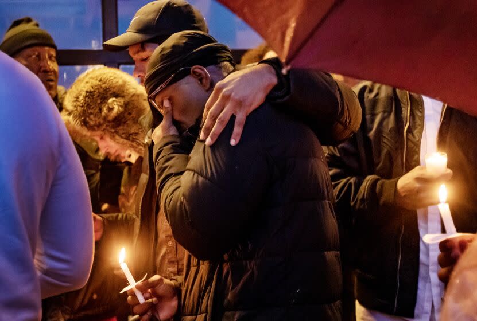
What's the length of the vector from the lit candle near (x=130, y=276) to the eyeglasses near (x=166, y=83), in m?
0.49 m
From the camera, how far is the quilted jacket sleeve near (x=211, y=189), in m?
1.84 m
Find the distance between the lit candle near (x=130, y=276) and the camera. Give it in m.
2.13 m
